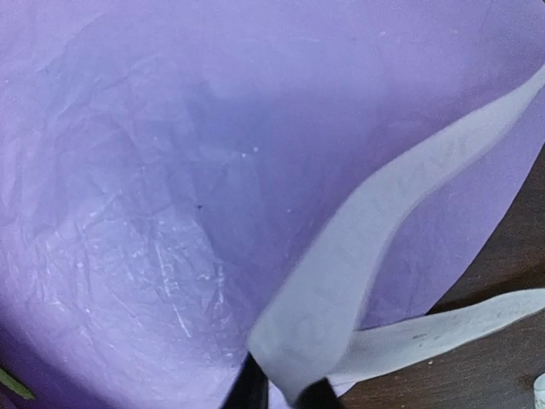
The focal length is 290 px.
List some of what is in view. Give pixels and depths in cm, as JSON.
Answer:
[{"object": "lilac sheet", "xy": [153, 171], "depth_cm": 7.8}, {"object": "cream ribbon", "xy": [365, 256], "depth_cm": 8.2}]

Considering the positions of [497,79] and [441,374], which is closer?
[497,79]

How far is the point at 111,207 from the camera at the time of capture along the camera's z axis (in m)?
0.081

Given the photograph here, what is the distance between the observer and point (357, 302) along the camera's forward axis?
8.4 cm

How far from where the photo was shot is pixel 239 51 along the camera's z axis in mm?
70

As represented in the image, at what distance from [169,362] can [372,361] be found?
7.8 cm

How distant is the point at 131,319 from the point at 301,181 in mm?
79

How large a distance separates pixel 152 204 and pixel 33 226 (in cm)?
5.8

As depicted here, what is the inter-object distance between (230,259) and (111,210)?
41 millimetres

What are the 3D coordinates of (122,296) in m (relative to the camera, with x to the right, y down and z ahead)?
(-0.055, 0.034, 0.089)

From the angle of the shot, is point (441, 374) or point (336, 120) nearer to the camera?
point (336, 120)

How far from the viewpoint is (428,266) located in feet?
0.276

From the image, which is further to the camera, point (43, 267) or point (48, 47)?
point (43, 267)

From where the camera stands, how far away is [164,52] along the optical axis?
0.069 meters

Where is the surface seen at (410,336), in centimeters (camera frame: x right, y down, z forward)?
(4.9, 4.9, 9.0)

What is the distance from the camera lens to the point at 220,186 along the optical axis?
0.079 metres

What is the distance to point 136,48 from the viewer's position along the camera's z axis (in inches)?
2.72

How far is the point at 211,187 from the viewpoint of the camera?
79 mm
